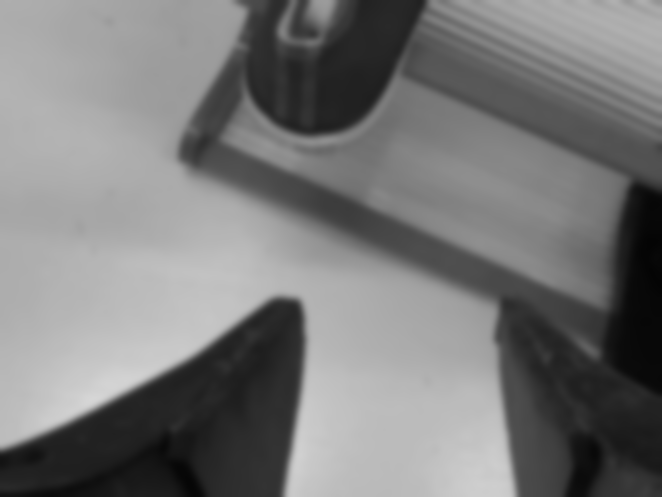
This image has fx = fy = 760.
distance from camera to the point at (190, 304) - 502 mm
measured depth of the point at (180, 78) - 557 mm
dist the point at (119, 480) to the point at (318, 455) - 422 mm
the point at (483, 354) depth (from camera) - 505 mm
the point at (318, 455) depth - 475 mm
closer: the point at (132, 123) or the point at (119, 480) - the point at (119, 480)
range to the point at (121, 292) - 502 mm
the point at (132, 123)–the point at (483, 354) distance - 289 mm
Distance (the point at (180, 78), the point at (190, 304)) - 168 mm
